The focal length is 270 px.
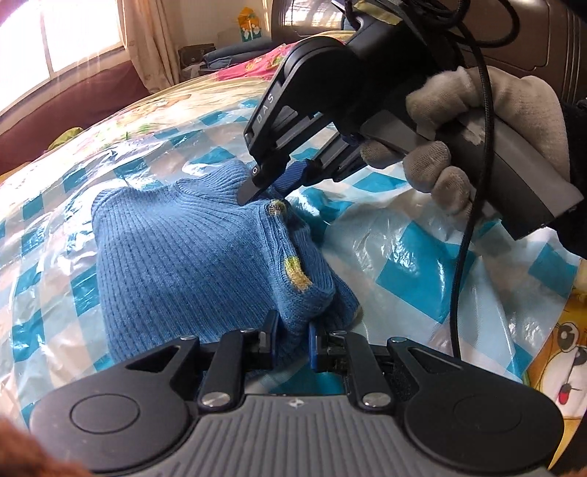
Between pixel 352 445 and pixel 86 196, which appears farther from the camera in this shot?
pixel 86 196

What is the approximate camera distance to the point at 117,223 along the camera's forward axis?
213 millimetres

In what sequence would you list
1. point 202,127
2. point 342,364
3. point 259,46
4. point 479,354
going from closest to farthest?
point 342,364, point 479,354, point 202,127, point 259,46

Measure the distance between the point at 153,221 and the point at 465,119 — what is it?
0.780 ft

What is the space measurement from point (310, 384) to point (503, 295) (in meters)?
0.16

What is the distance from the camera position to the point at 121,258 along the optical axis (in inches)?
7.14

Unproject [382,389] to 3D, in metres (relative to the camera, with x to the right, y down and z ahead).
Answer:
(0.023, 0.035, 0.064)

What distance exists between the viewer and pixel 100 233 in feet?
0.71

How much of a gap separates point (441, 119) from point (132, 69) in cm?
217.2

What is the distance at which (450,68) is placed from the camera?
10.9 centimetres

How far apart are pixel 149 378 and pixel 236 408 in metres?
0.03

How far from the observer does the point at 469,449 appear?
0.121ft

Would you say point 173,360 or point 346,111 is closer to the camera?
point 173,360

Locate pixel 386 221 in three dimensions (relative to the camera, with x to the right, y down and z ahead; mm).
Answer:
(67, -26, 197)

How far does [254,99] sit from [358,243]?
22.42 inches

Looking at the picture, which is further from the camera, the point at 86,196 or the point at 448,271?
the point at 86,196

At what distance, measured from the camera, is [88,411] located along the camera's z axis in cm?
4.4

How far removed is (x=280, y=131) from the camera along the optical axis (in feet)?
0.53

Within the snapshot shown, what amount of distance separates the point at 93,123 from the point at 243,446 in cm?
217.1

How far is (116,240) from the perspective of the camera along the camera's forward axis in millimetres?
194

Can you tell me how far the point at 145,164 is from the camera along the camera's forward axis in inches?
15.18

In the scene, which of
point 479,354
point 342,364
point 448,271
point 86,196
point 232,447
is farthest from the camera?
point 86,196

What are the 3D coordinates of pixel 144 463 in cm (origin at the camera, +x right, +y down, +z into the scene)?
(-2.9, 4.0, 3.5)
